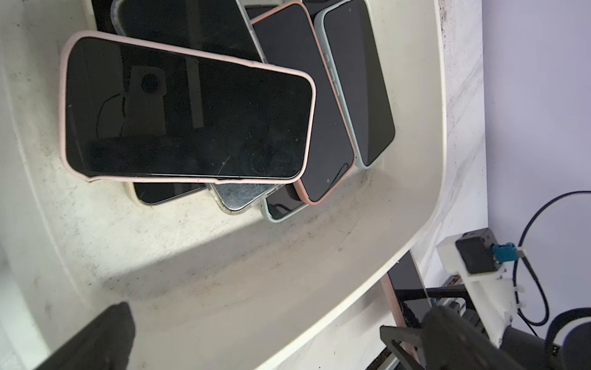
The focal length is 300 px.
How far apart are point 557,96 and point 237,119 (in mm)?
644

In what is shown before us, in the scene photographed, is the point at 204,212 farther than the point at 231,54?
Yes

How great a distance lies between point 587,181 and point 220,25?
695 mm

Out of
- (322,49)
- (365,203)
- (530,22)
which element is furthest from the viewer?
(530,22)

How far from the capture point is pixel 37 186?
16.5cm

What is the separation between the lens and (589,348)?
230 millimetres

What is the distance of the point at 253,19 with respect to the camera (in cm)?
21.5

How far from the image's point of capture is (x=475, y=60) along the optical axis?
0.59 m

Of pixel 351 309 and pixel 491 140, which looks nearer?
pixel 351 309

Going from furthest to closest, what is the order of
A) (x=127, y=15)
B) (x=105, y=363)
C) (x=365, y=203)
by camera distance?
(x=365, y=203)
(x=127, y=15)
(x=105, y=363)

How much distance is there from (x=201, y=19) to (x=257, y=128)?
0.07m

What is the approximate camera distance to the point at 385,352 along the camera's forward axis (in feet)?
1.47

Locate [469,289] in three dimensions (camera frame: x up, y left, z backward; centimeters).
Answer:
(-9.5, -17.1, -31.9)

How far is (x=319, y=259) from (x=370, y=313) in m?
0.17

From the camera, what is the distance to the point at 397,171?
0.33 m

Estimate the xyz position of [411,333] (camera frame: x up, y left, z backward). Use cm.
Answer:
(-14.3, -12.1, -34.1)

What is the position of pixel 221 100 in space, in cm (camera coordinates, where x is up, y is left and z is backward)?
(5.1, 4.8, -18.8)

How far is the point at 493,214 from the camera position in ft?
2.29

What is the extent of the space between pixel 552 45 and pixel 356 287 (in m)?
0.60

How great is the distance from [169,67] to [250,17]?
80mm

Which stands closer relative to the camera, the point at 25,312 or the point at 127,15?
the point at 25,312

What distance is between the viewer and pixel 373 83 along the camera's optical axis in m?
0.31

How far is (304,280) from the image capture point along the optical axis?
254mm
